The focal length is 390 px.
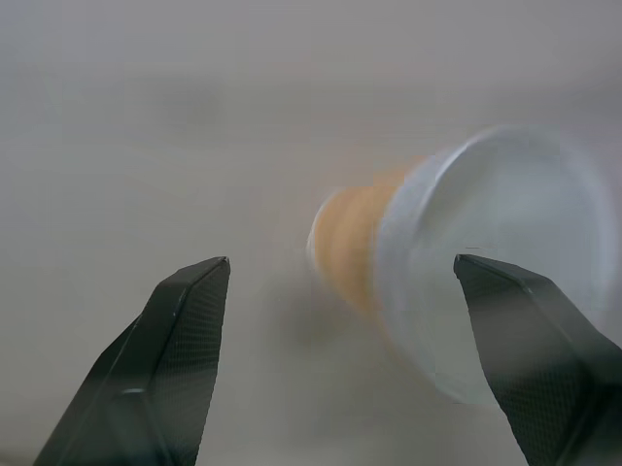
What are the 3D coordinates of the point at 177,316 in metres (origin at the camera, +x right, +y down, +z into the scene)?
(-0.023, 0.015, 0.068)

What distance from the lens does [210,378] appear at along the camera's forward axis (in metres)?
0.083

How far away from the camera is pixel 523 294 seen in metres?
0.074

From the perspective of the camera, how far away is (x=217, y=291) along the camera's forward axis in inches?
3.64

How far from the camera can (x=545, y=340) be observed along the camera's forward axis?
2.64 inches

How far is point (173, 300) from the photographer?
0.233 ft

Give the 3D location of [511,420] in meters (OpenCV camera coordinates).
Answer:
(0.041, 0.038, 0.076)

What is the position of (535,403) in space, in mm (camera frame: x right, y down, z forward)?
(42, 31, 69)

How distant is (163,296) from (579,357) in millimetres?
72

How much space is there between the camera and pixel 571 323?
6.6 cm

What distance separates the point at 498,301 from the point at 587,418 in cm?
2.7

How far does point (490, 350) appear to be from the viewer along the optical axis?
8.4cm

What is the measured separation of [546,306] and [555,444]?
0.076 ft

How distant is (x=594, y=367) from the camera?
0.194 ft

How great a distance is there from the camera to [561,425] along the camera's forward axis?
6.4 centimetres

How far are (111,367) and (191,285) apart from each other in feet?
0.068
